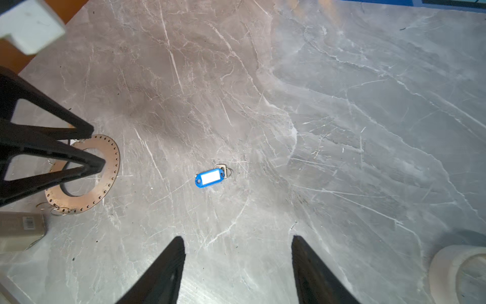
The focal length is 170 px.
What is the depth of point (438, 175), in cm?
23.2
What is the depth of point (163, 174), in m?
0.291
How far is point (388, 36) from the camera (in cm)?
32.6
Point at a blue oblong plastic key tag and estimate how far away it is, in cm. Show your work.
Position in the image: (210, 177)
Opposite edges: (195, 182), (224, 173)
Span in pixels = √((224 - 195)² + (182 - 173)²) = 30 px
Physical span ≈ 4.9 cm
Depth = focal length · physical span / span in pixels = 170 · 4.9 / 30 = 27.8 cm
